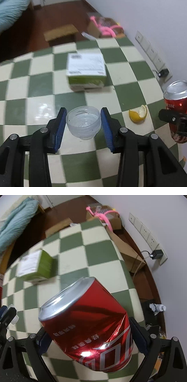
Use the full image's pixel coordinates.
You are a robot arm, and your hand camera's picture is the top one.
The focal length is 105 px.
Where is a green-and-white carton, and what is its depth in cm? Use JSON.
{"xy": [87, 71], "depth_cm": 22.5}
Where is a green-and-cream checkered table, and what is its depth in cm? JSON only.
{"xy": [41, 86], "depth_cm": 27.3}
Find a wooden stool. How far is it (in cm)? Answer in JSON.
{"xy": [62, 33], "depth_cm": 77.7}
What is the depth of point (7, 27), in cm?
65.4
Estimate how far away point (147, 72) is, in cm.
29.7
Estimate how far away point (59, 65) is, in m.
0.310
